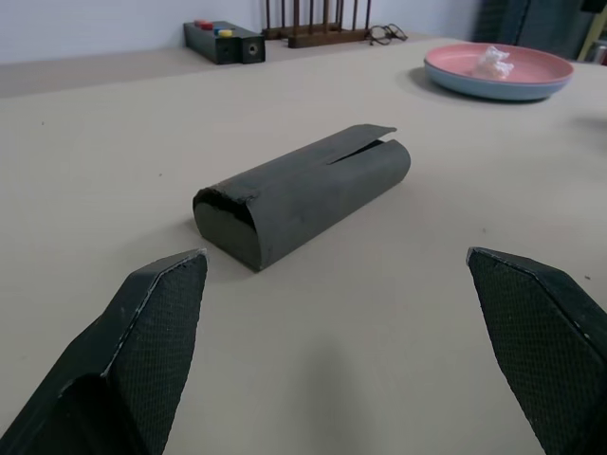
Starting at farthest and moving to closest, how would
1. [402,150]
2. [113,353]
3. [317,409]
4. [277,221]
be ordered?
1. [402,150]
2. [277,221]
3. [317,409]
4. [113,353]

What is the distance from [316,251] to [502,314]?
13.8cm

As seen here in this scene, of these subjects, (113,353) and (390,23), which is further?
(390,23)

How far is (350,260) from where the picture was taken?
0.691 feet

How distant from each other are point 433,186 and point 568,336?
235 mm

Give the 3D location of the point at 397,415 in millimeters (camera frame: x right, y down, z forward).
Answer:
(34, 67, 135)

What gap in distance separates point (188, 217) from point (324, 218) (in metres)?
0.087

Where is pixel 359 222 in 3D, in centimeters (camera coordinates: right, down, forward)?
(3.7, -0.5, 24.4)

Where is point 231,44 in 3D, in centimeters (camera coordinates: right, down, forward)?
(-11.1, -29.0, 57.7)

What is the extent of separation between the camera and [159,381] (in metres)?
0.069

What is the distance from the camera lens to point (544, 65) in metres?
0.524

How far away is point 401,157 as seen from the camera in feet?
0.909

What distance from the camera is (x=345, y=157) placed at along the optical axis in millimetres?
243

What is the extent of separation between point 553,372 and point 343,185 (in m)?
0.175

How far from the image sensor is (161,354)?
7.1cm

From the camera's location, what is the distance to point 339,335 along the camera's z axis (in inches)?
6.50

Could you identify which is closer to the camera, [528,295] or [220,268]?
[528,295]

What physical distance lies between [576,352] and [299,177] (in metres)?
0.167

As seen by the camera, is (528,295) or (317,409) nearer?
(528,295)

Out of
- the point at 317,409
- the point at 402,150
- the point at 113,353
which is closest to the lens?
the point at 113,353

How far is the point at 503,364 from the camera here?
8.4 cm

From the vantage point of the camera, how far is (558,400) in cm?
6.5

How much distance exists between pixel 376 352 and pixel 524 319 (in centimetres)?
9.1
